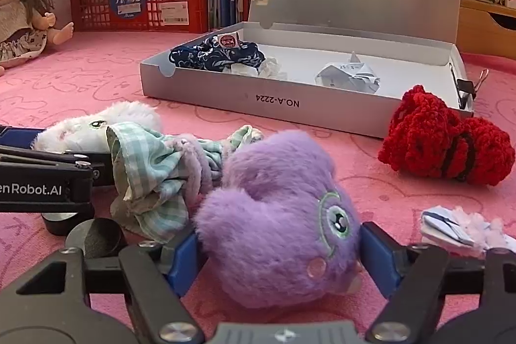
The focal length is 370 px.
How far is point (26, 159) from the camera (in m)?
0.126
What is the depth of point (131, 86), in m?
0.374
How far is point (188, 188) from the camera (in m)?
0.157
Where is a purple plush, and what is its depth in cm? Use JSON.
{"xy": [278, 231], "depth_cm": 11.7}
